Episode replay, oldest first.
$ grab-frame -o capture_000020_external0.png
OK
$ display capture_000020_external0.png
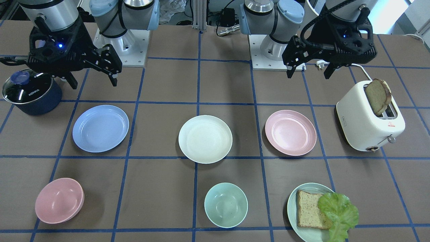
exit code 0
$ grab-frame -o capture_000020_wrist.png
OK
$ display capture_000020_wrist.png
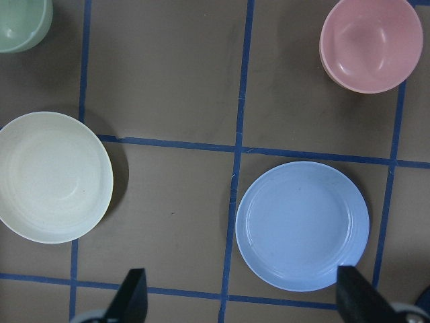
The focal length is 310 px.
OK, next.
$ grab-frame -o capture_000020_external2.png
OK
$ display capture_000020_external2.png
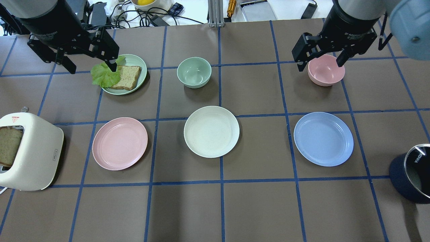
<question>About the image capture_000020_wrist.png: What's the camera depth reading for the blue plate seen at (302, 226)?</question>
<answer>about 49.1 cm</answer>
